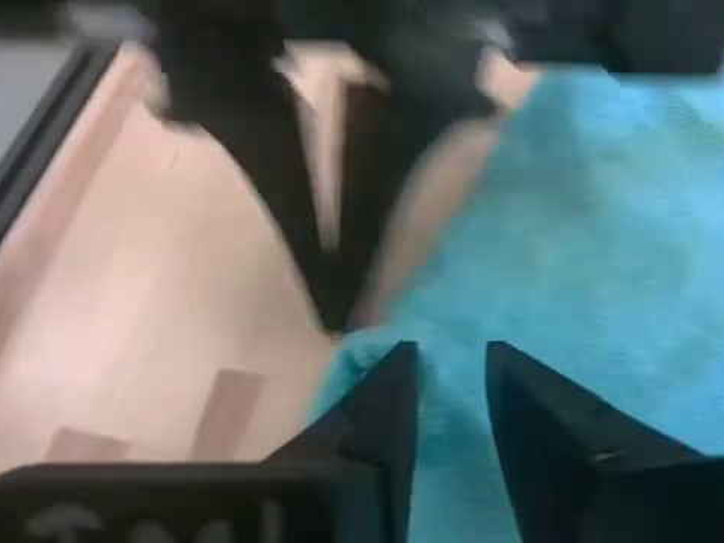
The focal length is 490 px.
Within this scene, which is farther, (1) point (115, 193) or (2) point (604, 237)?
(1) point (115, 193)

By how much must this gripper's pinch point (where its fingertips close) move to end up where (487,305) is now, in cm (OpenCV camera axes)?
(2.0, -0.8, 4.3)

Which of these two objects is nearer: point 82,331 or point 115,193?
point 82,331

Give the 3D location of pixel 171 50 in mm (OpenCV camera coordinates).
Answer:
(-36, -42, 95)

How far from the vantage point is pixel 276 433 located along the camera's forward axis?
14.4cm

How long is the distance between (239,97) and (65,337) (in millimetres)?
116

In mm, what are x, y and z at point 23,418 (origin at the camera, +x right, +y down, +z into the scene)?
(-104, 45, 158)

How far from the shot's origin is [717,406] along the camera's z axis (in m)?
0.126

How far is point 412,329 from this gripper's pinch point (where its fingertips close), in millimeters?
43

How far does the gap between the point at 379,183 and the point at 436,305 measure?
0.053 meters

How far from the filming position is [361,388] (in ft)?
0.260

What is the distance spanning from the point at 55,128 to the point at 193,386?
0.448 ft

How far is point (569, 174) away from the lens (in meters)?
0.168

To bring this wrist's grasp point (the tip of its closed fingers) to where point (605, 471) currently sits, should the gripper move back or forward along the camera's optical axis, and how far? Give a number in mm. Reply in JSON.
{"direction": "back", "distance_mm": 47}

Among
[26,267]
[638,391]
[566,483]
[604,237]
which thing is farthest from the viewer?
[26,267]

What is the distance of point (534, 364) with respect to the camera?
8.8 centimetres

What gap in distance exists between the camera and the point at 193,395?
153mm

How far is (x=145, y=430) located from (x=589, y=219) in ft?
0.511

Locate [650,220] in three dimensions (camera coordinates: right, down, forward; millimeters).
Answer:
(97, -17, 155)

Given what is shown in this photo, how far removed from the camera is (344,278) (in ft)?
0.428

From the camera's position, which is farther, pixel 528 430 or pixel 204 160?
pixel 204 160

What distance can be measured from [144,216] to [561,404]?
0.539ft

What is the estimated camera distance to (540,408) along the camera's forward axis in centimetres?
8.0

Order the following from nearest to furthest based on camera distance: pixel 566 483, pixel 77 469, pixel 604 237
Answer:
pixel 77 469, pixel 566 483, pixel 604 237

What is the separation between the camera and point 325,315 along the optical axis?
0.446 feet

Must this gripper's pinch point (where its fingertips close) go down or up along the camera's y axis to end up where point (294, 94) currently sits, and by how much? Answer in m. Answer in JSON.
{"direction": "up", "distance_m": 0.055}

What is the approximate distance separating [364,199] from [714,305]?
112 mm
